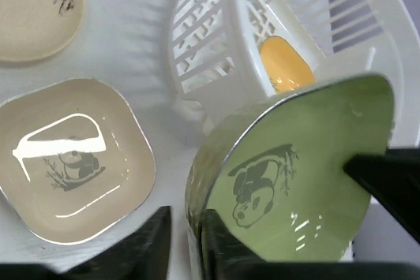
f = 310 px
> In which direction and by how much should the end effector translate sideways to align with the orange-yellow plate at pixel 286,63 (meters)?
0.143 meters right, roughly.
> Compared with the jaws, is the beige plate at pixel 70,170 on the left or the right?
Left, no doubt.
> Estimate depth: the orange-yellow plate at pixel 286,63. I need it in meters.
Around 0.484 meters.
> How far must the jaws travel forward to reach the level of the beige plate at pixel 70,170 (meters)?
About 0.128 meters, forward only.
